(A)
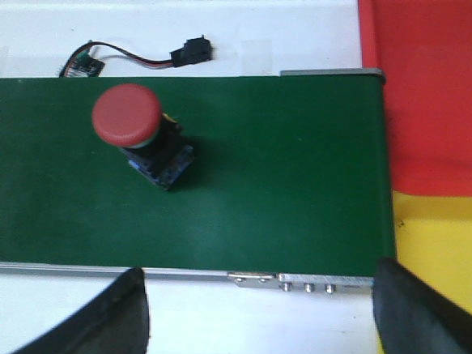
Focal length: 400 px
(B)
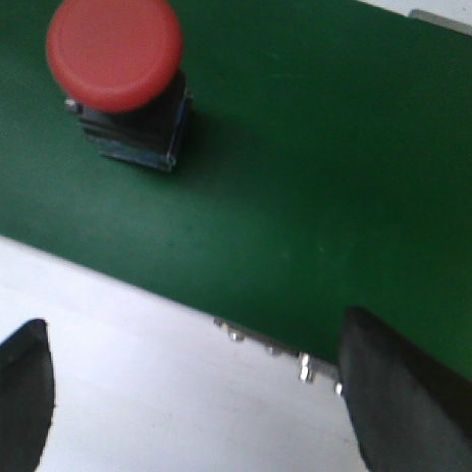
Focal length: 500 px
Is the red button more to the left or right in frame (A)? left
